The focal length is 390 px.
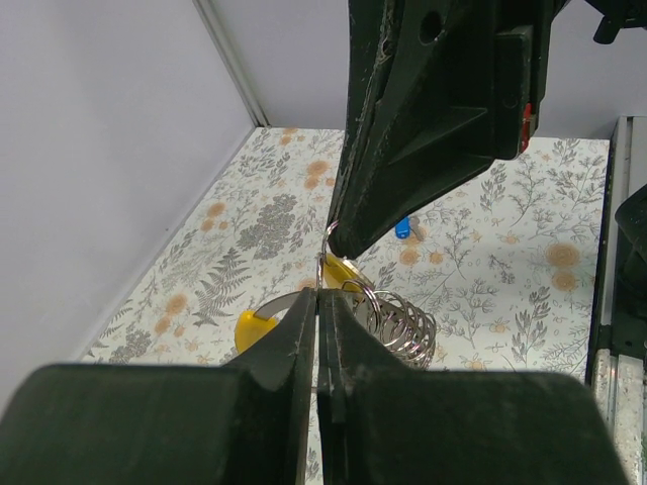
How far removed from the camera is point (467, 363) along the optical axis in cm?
46.9

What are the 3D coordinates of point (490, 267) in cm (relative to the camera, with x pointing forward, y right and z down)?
(53.6, 22.6, 2.6)

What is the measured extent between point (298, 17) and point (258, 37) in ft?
0.366

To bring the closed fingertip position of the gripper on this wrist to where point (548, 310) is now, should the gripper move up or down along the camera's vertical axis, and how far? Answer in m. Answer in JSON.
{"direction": "down", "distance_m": 0.058}

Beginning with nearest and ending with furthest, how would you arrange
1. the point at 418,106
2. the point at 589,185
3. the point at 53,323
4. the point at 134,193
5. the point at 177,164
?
the point at 418,106
the point at 589,185
the point at 53,323
the point at 134,193
the point at 177,164

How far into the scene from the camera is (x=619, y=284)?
1.521ft

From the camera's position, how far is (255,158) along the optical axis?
861mm

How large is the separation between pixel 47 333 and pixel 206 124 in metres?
0.495

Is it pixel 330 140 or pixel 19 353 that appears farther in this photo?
pixel 330 140

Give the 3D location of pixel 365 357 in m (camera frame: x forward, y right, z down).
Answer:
(0.082, 0.008, 0.023)

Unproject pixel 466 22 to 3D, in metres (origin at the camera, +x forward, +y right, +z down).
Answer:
(0.134, 0.049, -0.078)

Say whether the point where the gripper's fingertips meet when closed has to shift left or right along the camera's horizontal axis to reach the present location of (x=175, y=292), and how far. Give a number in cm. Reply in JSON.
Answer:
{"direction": "left", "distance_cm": 25.9}

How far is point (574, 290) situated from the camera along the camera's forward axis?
483 mm

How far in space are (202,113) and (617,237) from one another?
76.5cm

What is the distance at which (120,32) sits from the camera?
647 mm

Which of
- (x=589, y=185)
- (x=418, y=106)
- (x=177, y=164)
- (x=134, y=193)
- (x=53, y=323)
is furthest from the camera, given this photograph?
(x=177, y=164)

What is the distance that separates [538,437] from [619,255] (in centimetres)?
57.9

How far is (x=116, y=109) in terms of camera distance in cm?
66.4

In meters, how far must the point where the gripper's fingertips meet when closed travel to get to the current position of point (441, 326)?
0.397

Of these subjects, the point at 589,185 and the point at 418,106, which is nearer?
the point at 418,106

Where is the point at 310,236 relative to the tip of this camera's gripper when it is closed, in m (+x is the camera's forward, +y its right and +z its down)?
(0.519, -0.022, -0.037)

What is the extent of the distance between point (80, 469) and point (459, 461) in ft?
0.091

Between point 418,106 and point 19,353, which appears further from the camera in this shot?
point 19,353

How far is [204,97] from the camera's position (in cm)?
82.1

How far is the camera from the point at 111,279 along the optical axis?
708 millimetres

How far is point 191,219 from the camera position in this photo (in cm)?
79.3

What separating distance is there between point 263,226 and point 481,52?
604mm
